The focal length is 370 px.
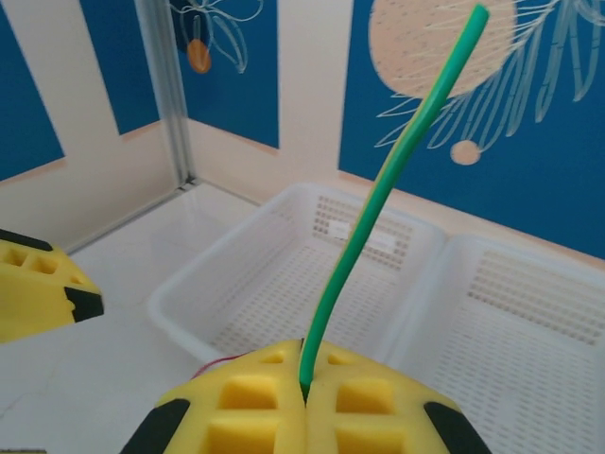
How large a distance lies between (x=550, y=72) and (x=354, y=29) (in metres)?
0.242

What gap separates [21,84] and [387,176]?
0.687 m

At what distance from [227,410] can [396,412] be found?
0.096 ft

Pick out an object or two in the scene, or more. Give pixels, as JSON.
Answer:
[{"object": "green cable", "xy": [378, 208]}]

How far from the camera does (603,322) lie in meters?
0.472

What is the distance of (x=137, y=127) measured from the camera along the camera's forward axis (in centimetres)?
74.3

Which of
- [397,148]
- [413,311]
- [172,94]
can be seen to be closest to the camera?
[397,148]

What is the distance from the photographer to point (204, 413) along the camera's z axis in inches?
2.39

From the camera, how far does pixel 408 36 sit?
0.461 meters

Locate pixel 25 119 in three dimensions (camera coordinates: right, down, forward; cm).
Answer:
(-43.1, -16.8, 57.4)

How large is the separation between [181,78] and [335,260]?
478mm

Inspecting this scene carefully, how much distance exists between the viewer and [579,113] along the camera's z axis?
15.80 inches

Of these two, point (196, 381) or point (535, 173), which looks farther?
point (535, 173)

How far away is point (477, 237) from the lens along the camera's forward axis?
52.8 centimetres

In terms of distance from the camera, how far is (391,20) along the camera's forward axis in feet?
1.524

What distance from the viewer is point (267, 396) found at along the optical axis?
7.3 centimetres

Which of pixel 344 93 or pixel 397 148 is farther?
pixel 344 93

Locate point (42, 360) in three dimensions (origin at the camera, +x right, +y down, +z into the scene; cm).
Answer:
(-33.3, 17.2, 47.3)
